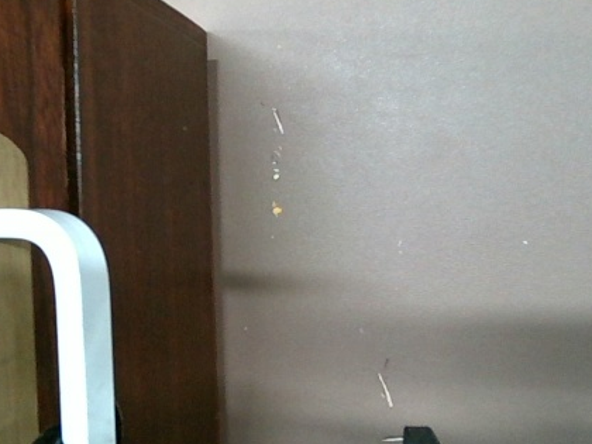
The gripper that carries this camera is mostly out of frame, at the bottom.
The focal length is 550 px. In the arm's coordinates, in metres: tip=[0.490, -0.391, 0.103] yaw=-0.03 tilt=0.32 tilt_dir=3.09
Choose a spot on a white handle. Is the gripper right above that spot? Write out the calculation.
White handle: at (83, 370)
Spot straight below the gripper: (329, 339)
Offset right in the picture ≈ -0.025 m
Offset up in the picture ≈ 0.031 m, after correcting for the viewing angle (in raw pixels, the point is below the landing spot)
Picture right, in the arm's axes = (cos(yaw), sin(yaw)) = (cos(-0.03), sin(-0.03)) = (1.000, -0.030)
Picture up, in the arm's axes = (-sin(yaw), cos(yaw)) = (0.030, 1.000)
Move = offset right × picture right + offset up × picture up = -0.025 × (1.000, -0.030) + 0.031 × (0.030, 1.000) = (-0.024, 0.032) m
Goal = tip + move = (0.490, -0.391) + (-0.024, 0.032) = (0.466, -0.359) m
Length of the move = √((-0.024)² + 0.032²) = 0.040 m
Lined up (within 0.02 m)? 0.040 ≥ 0.02, so no
